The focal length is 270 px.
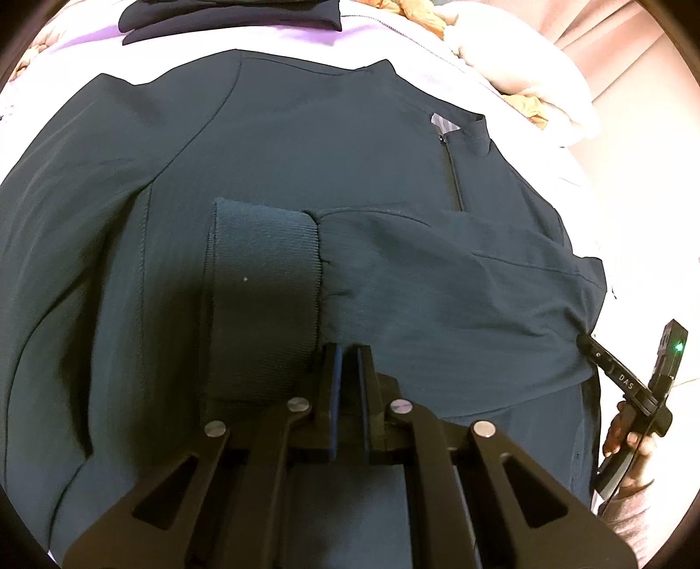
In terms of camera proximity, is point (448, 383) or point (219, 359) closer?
point (219, 359)

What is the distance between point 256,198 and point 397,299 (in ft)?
0.286

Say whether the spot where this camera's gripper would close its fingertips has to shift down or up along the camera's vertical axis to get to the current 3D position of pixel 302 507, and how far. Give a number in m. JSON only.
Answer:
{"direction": "down", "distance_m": 0.059}

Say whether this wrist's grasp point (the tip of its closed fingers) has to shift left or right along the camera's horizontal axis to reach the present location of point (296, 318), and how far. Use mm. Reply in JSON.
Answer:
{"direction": "left", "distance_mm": 22}

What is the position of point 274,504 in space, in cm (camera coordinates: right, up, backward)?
(-1.6, -4.5, -4.1)

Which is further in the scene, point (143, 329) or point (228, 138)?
point (228, 138)

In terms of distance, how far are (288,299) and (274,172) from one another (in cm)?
7.3

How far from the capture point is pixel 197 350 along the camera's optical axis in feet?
0.302

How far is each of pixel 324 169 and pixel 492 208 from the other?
0.166 m

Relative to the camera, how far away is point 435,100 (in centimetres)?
25.9

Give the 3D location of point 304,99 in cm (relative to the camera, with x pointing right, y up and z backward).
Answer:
(-3.4, 13.7, -16.2)

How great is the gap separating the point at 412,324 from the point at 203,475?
11.3 cm

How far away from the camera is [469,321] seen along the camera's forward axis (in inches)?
5.88

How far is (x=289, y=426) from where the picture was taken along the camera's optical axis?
0.067m

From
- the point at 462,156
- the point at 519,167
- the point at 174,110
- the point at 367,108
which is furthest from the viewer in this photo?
the point at 519,167

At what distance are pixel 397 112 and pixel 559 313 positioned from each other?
0.236 m

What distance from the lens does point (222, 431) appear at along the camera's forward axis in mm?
62

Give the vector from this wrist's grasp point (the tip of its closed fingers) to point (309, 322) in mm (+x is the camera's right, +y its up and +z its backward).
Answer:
(-17, 20, 22)

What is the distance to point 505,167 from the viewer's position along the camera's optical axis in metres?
0.271

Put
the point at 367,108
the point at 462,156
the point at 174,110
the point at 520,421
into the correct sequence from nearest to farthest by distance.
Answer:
the point at 174,110
the point at 520,421
the point at 367,108
the point at 462,156

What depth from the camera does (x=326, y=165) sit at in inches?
5.79

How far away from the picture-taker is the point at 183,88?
0.121 m

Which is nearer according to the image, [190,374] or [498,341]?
[190,374]

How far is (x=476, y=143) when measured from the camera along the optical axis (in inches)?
10.00

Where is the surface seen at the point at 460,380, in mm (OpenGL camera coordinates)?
(63, -54, -138)

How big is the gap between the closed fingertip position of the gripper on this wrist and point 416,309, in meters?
0.041

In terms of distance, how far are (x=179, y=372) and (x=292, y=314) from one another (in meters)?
0.053
